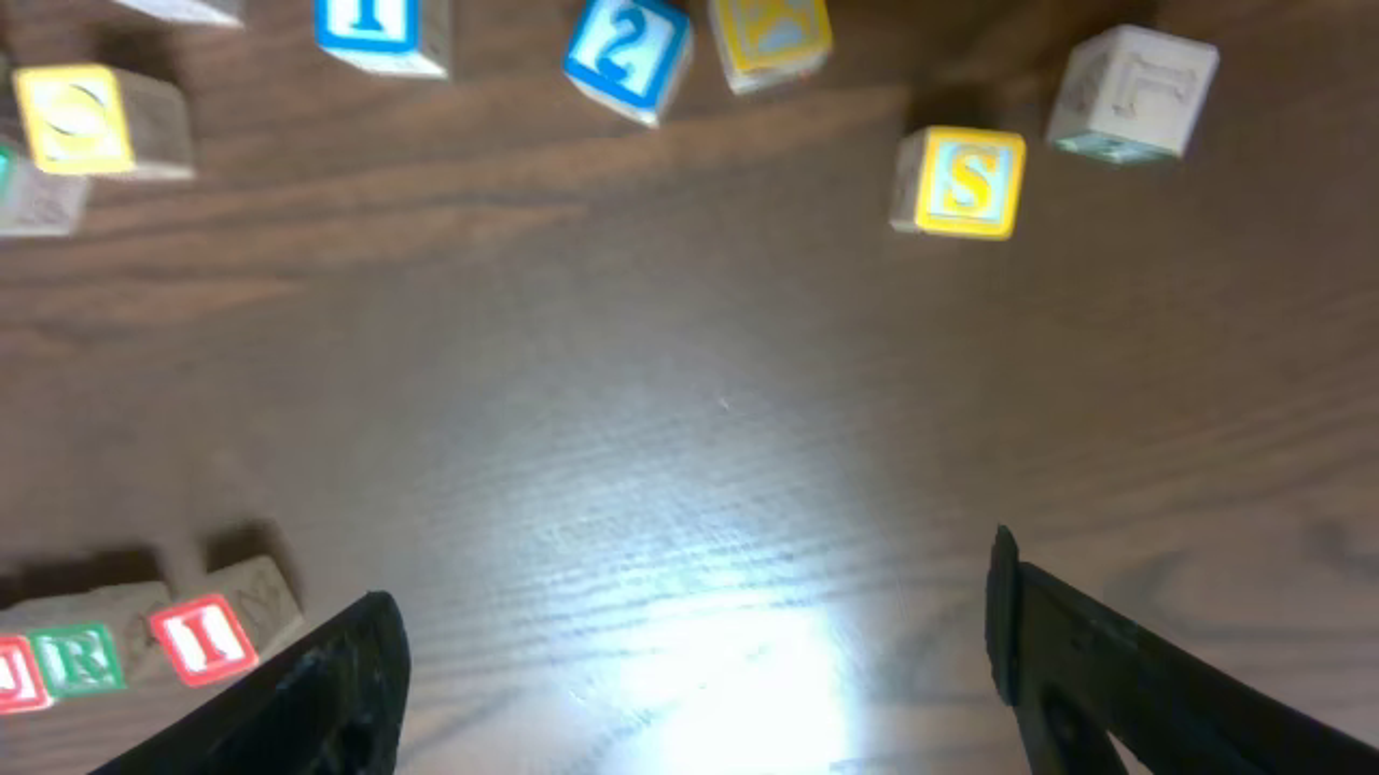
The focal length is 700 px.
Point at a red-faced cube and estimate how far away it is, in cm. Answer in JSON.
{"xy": [199, 631], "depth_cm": 24.7}
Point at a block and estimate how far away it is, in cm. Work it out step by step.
Location: (1136, 78)
Opposite edges: (1064, 78), (1197, 113)
Span in pixels = sqrt((1197 - 1064)^2 + (113 - 78)^2) = 138 px
Physical span: about 4.0 cm
Distance from the camera = focal length * physical span / span in pixels = 700 * 4.0 / 138 = 20.3 cm
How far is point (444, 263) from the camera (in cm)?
24.9
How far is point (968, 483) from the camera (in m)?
0.264
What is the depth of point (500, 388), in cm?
25.8
